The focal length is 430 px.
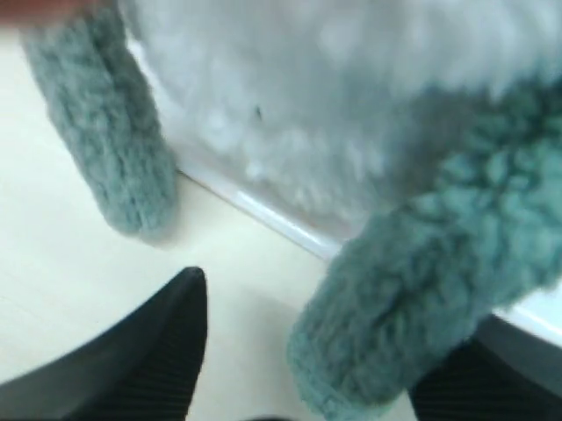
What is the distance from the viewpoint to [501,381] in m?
0.061

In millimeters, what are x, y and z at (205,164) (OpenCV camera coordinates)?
(-31, -12, 177)

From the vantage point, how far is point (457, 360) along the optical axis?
0.077 meters

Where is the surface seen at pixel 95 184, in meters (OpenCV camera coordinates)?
(-0.056, -0.003, 0.133)

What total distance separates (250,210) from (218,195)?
0.050ft

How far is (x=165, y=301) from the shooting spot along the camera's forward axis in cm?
9.5

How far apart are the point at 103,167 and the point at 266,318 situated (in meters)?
0.081

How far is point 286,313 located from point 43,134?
5.26 inches

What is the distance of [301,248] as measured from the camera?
0.165m

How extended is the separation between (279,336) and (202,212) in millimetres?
57

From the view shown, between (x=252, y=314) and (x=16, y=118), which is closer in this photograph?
(x=252, y=314)

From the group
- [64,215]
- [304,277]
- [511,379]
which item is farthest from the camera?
[64,215]

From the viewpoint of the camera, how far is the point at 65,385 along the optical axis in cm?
6.2

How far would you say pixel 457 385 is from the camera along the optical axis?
0.077 m

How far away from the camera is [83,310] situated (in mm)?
176

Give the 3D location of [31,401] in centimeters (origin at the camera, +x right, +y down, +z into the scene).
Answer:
(-3.2, 2.7, 5.7)

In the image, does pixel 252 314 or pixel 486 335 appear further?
pixel 252 314

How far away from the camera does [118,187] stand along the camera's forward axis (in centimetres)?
13.3

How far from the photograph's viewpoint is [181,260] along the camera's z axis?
0.173 m

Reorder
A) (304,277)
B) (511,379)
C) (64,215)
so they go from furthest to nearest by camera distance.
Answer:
(64,215) → (304,277) → (511,379)

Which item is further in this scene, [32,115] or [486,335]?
[32,115]

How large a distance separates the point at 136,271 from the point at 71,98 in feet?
0.276

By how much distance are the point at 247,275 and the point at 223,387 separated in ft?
0.135
